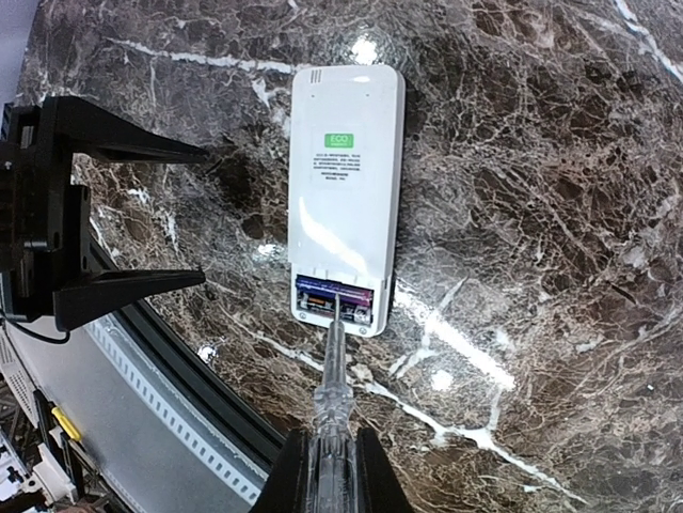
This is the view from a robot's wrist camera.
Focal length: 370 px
> How far back is the surface at [448, 384] relative to the surface at [521, 170], as seen by the camera?
(1) 0.058 m
(2) 0.028 m
(3) 0.040 m
3
> How far away does the surface at [348, 490] sit from the point where this was shot?
(1) 0.064 m
(2) 0.042 m
1
> Quick one: the surface at [599, 206] or the surface at [267, 164], which is farther out from the camera?
(1) the surface at [267, 164]
(2) the surface at [599, 206]
1
> Tell me the distance from the viewpoint to the surface at [175, 263].
(1) 0.261 m
(2) 0.942 m
(3) 0.496 m
1
> Could you estimate how far the surface at [207, 258] is from the camera?
(1) 0.391 m
(2) 0.244 m
(3) 0.153 m
(4) 0.626 m
2
> Tell me the distance between the surface at [267, 164] and the surface at [175, 263].
(1) 0.073 m
(2) 0.114 m
2
